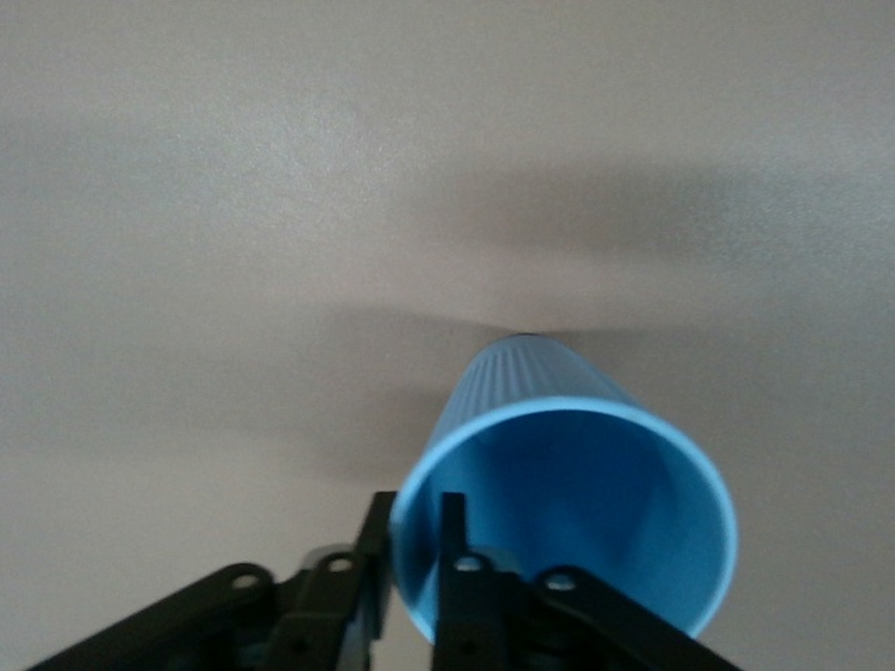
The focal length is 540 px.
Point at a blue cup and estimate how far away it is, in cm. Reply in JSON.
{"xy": [574, 475], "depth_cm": 20.7}
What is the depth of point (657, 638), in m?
0.095
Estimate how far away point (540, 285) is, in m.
0.215
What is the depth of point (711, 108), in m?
0.194
